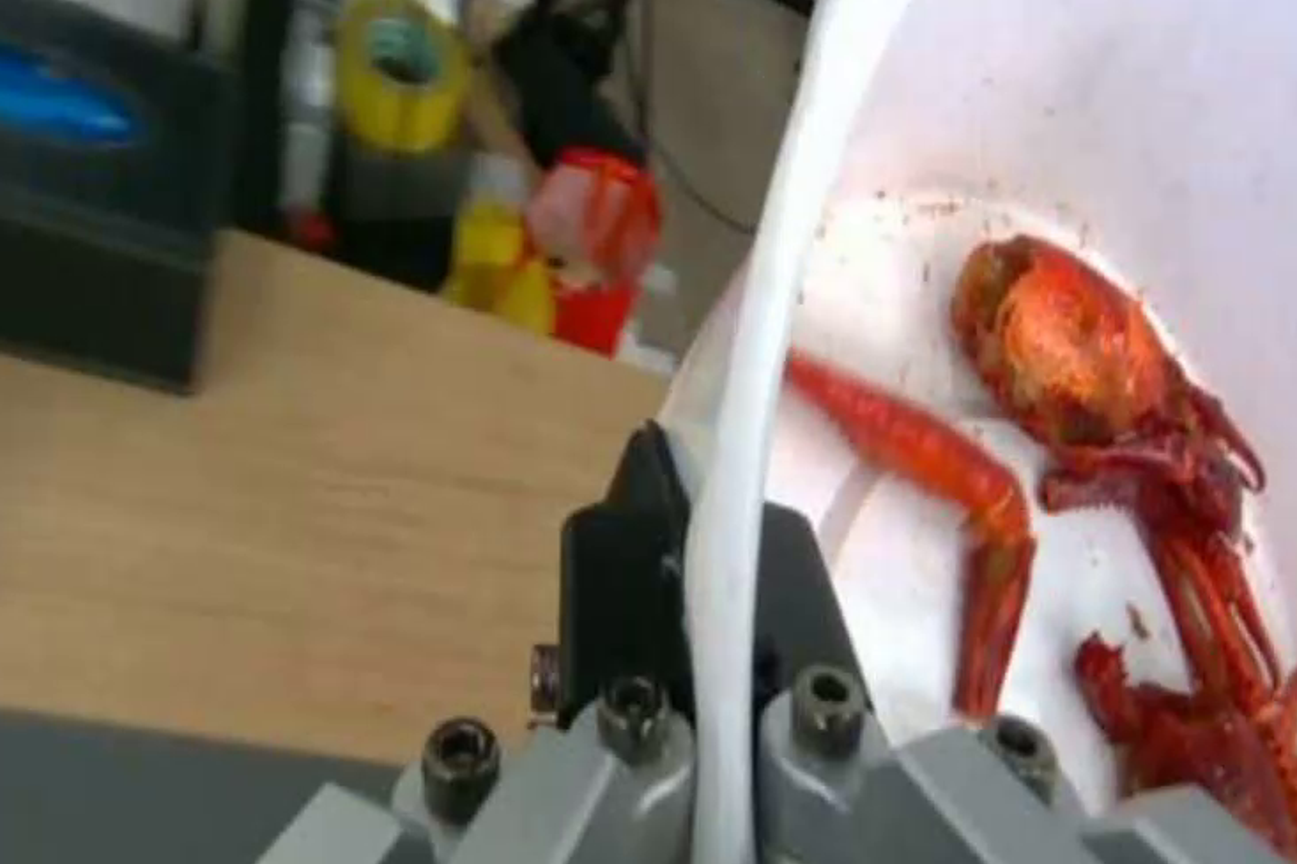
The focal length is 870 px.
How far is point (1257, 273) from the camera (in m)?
0.214
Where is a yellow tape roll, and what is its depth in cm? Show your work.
Pixel: (402, 69)
Endpoints: (337, 71), (468, 71)
Apparent size = 468 - 337 = 131 px
Real size ~ 12.5 cm
Depth = focal length * real size / apparent size = 870 * 12.5 / 131 = 83.0 cm
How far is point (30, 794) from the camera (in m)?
0.395
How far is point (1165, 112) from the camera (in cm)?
20.3
